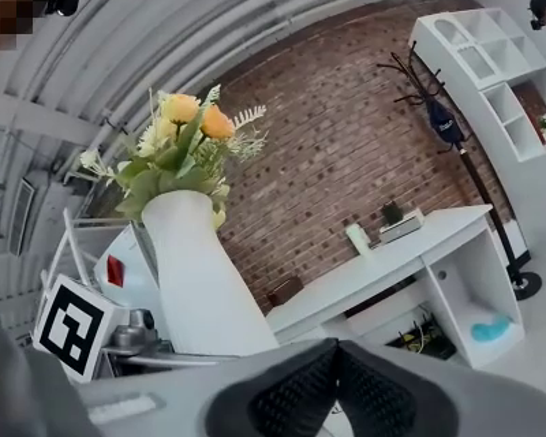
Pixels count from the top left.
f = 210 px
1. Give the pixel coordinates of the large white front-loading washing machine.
no large white front-loading washing machine in view
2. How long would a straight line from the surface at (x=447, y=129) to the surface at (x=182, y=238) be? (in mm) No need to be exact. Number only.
1336
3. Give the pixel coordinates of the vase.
(x=201, y=277)
